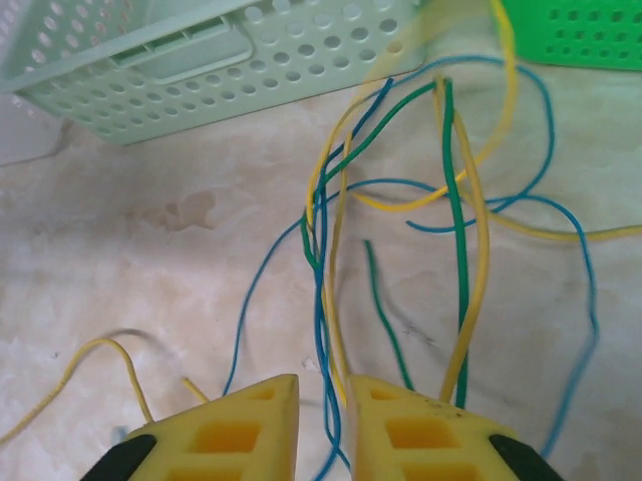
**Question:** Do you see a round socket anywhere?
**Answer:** No.

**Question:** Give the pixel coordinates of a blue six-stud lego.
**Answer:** Not in frame.

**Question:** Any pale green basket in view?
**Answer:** Yes.

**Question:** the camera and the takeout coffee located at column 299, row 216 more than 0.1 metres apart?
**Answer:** No takeout coffee in this image.

